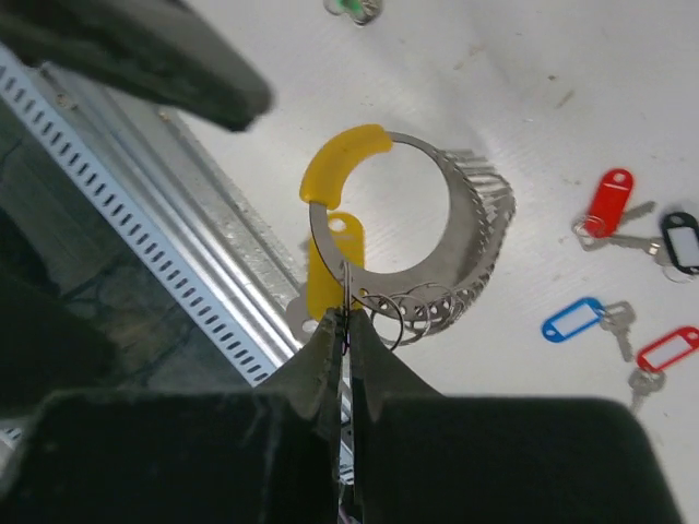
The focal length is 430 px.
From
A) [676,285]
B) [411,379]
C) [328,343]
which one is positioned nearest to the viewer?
[411,379]

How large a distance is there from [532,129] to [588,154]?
41 millimetres

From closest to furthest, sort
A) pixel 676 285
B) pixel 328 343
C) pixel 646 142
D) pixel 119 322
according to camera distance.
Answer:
1. pixel 328 343
2. pixel 646 142
3. pixel 676 285
4. pixel 119 322

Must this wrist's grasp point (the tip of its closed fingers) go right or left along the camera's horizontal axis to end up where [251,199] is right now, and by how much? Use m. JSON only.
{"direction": "left", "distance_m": 0.080}

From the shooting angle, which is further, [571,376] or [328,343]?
[571,376]

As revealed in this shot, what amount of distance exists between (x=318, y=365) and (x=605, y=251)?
291 mm

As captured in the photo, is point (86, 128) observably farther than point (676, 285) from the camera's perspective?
Yes

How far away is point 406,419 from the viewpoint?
0.033m

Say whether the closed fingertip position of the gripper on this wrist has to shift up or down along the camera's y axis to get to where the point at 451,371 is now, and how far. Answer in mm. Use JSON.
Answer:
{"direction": "down", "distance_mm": 76}

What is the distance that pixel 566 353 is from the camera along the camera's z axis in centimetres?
34.3

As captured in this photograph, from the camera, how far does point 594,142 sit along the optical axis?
0.282 metres

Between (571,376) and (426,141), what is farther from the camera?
(571,376)

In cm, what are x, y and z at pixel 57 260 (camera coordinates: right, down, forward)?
(-82.3, -1.3, 117.8)

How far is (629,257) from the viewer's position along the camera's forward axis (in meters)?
0.305

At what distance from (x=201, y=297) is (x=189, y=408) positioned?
0.386 metres

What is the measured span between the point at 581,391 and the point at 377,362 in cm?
33.2

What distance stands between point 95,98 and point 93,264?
96.7 cm

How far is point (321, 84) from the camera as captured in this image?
303 millimetres

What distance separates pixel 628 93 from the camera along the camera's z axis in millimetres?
267

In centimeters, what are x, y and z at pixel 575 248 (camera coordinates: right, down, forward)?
(16.5, -1.2, 31.1)

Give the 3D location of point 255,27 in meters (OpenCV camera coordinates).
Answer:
(-0.068, -0.168, 0.298)

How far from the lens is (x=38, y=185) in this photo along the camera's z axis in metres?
1.128

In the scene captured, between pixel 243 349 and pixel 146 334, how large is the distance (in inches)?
35.70

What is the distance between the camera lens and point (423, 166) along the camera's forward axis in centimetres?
31.1

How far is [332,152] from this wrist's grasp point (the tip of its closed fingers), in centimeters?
7.8

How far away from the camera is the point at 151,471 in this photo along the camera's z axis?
0.030 m

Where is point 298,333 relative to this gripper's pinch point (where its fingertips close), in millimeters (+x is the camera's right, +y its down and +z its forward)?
(-47, 45, 242)
